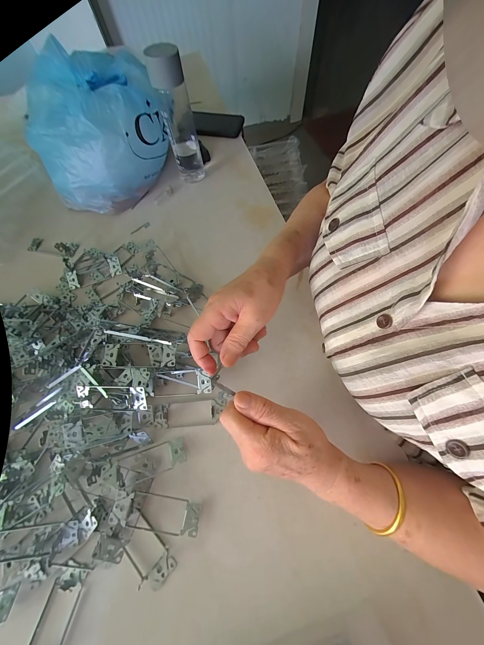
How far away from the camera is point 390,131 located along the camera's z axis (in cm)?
20.3

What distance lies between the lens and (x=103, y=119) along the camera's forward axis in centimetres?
40.9

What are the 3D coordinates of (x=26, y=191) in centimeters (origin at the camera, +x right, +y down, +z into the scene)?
(-46.5, -28.3, 49.9)

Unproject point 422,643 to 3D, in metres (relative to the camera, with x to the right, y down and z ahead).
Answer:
(0.190, 0.339, 0.245)

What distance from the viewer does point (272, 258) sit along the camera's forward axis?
27.2 cm

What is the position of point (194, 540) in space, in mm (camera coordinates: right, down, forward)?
(-59, 269, 285)

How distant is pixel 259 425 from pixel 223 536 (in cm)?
17.9

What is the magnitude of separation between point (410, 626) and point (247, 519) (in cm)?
19.6

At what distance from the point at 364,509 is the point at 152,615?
26.8cm

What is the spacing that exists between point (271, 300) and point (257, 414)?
0.387 feet

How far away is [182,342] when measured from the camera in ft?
1.14

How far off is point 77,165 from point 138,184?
0.11m

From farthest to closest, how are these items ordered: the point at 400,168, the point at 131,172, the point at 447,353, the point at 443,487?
the point at 131,172, the point at 443,487, the point at 400,168, the point at 447,353

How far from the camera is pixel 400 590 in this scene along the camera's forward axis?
0.26 m

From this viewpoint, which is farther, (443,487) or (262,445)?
(443,487)

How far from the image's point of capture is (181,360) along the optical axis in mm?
376

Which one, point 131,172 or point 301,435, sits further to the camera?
point 131,172

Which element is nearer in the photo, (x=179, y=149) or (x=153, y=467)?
(x=153, y=467)

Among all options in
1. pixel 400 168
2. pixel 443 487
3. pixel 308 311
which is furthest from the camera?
pixel 308 311

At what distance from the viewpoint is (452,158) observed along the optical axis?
161 mm

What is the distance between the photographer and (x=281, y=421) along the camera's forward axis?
8.77 inches

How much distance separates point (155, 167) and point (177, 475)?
58.6 cm

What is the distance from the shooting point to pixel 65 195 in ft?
1.57
